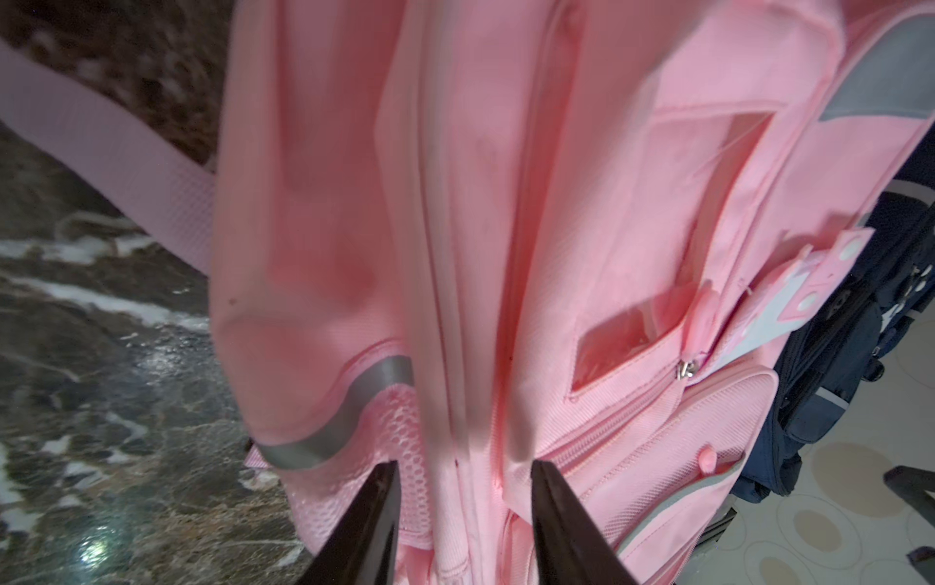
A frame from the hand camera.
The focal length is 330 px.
**Q: in the tool frame, how should the end effector translate to align with the pink strap near x=157, y=185?**
Left by 3.4 inches and up by 2.8 inches

**How long is a straight line from the fingertips to the pink fabric backpack near x=488, y=273?**
2.2 inches

**Compute the distance along the gripper's forward axis from the finger tips to the pink strap near x=157, y=185.**
1.2 inches

